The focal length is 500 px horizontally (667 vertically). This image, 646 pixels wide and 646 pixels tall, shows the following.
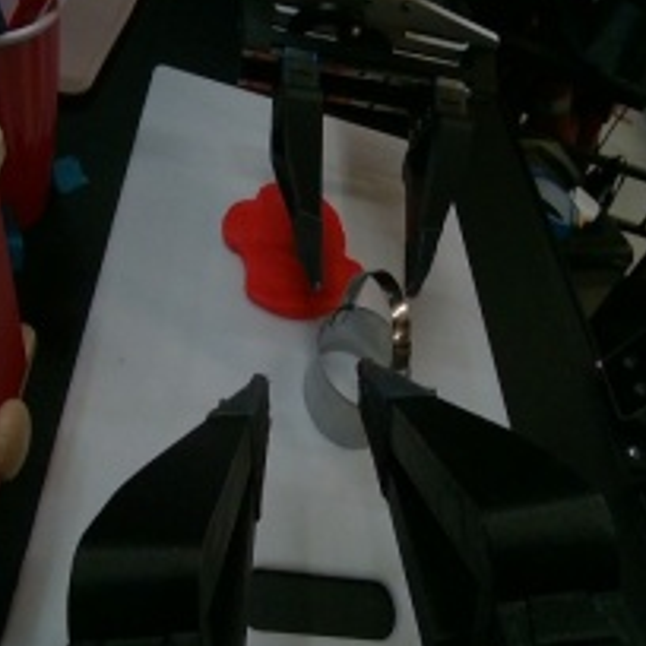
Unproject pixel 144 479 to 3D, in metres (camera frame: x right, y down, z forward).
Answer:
(-0.032, 0.021, 0.088)

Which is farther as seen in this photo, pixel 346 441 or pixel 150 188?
pixel 150 188

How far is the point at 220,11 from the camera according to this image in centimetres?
49.0

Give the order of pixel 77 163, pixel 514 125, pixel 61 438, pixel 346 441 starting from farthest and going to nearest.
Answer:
1. pixel 514 125
2. pixel 77 163
3. pixel 346 441
4. pixel 61 438

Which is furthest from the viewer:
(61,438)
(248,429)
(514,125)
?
(514,125)

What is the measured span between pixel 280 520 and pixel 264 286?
0.114 meters

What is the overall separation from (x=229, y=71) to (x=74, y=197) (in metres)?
0.185

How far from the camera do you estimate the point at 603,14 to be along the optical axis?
0.696 meters

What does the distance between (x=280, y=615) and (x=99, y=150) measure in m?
0.265

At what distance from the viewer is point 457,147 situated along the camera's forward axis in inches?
10.93

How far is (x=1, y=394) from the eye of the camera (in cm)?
21.5

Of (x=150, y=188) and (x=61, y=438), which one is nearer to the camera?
(x=61, y=438)

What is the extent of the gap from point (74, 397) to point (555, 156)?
0.939 meters

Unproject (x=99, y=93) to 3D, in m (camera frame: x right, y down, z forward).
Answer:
(-0.174, -0.134, 0.374)

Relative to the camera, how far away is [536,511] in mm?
75

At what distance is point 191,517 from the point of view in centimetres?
7.7

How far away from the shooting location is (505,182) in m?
0.494

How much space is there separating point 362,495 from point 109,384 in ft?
0.473

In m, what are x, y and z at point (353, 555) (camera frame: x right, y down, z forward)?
(0.015, 0.089, 0.256)

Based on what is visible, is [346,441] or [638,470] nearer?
[346,441]

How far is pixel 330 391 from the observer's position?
0.879ft

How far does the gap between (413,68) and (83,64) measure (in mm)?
268

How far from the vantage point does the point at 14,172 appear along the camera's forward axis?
0.856 feet
